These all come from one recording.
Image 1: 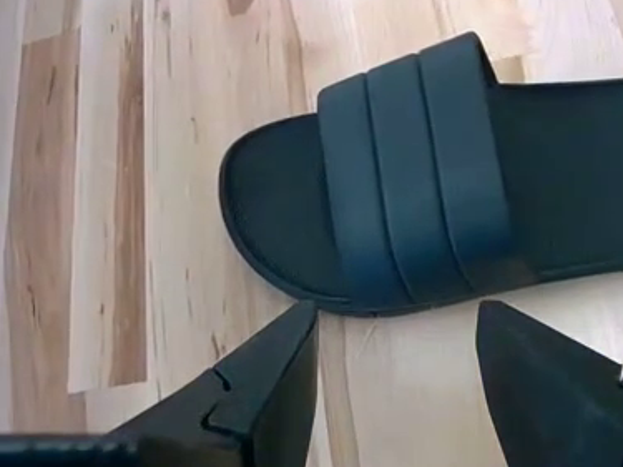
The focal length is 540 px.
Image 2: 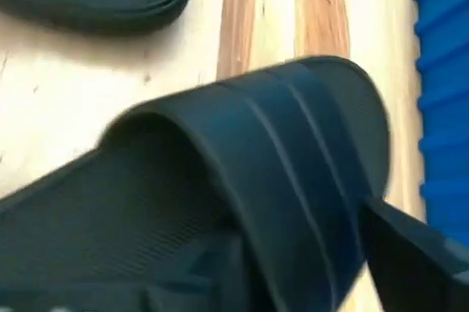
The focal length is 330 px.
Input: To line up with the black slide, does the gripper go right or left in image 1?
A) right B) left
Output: A
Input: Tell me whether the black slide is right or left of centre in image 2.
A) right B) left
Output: B
